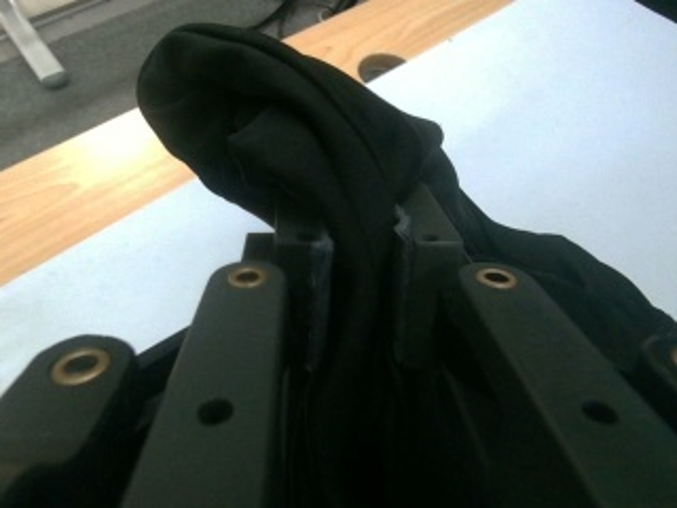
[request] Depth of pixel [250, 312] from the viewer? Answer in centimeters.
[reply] 7.1
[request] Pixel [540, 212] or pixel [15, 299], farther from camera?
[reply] pixel [540, 212]
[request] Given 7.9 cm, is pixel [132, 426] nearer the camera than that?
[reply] Yes
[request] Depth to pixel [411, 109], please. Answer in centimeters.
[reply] 34.4
